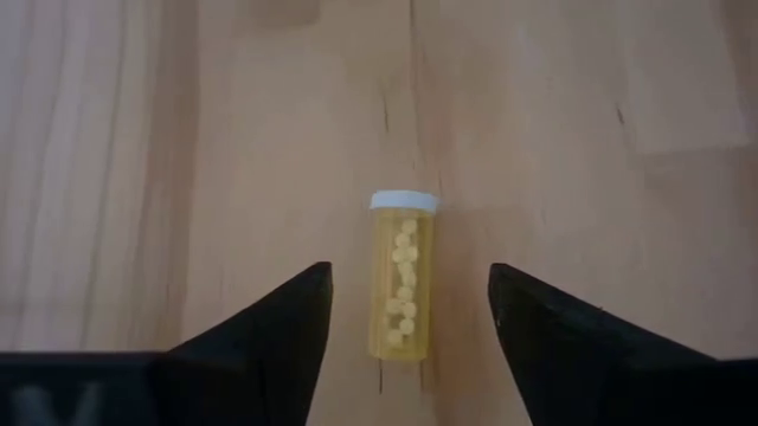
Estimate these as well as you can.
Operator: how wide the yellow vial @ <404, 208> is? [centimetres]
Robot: 2.4 cm
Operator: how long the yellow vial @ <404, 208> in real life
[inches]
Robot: 2.6 in
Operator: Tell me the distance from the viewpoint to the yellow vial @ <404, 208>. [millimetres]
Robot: 155 mm
